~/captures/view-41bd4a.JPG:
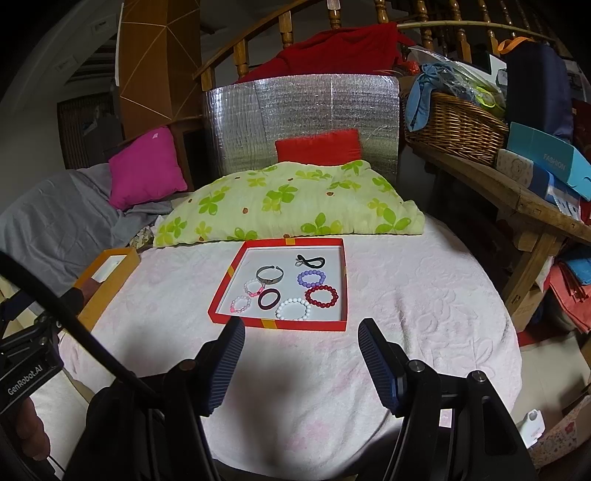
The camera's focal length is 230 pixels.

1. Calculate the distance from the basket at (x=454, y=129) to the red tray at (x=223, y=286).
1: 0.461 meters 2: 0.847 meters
2
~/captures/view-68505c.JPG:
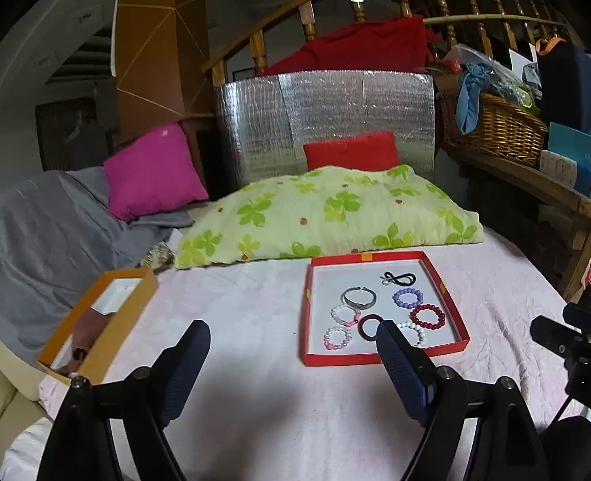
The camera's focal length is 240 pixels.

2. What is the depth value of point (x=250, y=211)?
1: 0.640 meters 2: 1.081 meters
1
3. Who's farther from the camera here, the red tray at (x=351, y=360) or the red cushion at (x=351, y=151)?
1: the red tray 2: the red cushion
2
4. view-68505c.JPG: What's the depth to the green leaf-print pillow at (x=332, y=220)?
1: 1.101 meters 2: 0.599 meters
2
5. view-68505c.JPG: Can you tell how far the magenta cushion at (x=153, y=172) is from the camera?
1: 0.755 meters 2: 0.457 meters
1
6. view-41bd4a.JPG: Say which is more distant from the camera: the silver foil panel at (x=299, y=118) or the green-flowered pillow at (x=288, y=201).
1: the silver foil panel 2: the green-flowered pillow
1
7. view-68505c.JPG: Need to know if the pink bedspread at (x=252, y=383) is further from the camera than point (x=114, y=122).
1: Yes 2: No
2
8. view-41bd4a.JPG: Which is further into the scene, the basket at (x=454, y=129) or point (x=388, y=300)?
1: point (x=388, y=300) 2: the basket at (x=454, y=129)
2
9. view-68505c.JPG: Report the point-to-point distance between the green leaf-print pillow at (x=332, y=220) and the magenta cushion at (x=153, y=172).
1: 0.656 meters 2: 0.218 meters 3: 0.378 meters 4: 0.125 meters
1
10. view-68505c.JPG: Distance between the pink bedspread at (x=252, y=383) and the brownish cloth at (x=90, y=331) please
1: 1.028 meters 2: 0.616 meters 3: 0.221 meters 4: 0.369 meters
4
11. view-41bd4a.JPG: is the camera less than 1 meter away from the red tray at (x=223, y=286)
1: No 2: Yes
2
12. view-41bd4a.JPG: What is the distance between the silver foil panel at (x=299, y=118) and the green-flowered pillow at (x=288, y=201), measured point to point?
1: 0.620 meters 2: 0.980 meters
1
